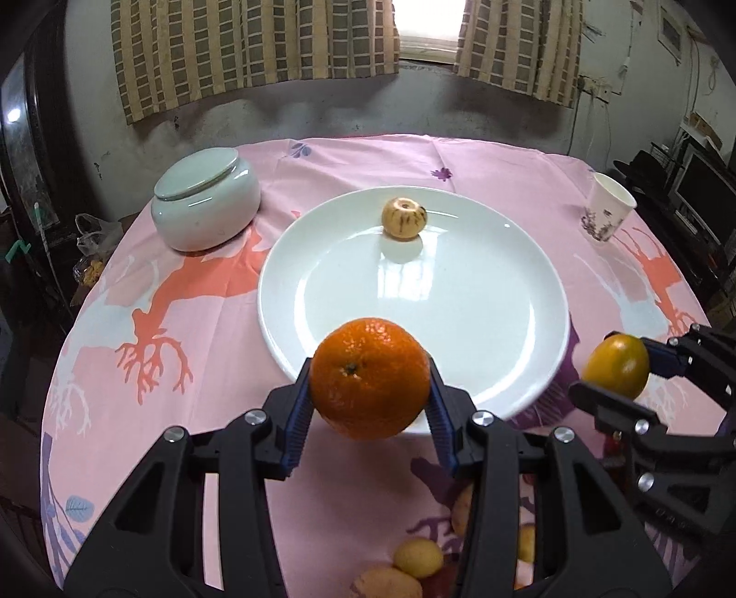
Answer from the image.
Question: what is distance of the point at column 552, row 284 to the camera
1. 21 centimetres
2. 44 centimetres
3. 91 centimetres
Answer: 1.

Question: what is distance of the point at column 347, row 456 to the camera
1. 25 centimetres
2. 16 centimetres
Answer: 2.

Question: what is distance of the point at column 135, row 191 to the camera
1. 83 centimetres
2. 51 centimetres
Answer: 1.

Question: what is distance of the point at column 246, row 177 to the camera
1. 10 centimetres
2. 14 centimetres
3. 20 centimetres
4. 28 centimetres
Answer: 4.

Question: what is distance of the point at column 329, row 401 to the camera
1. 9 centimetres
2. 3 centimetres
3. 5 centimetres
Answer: 1.

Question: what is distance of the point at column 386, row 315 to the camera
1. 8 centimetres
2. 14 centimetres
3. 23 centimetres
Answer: 3.

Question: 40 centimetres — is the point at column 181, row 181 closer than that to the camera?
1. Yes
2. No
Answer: 1.

